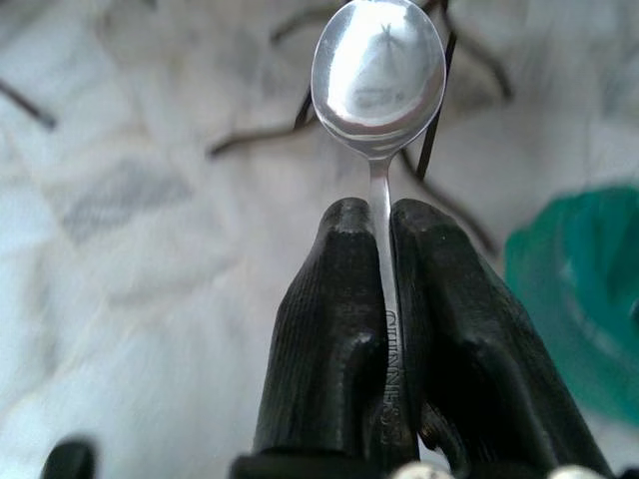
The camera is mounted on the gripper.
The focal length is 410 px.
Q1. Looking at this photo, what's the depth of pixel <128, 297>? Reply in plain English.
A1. The z-distance from the camera to pixel <128, 297> is 74 centimetres.

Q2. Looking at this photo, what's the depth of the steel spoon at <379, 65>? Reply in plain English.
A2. The z-distance from the camera to the steel spoon at <379, 65> is 11 centimetres.

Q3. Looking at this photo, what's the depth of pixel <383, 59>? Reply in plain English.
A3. The z-distance from the camera to pixel <383, 59> is 11 centimetres.

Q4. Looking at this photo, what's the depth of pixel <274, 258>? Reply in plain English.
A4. The z-distance from the camera to pixel <274, 258> is 80 centimetres.

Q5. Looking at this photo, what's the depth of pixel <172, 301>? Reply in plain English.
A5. The z-distance from the camera to pixel <172, 301> is 74 centimetres.

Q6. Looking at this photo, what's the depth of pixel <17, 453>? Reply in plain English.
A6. The z-distance from the camera to pixel <17, 453> is 62 centimetres.

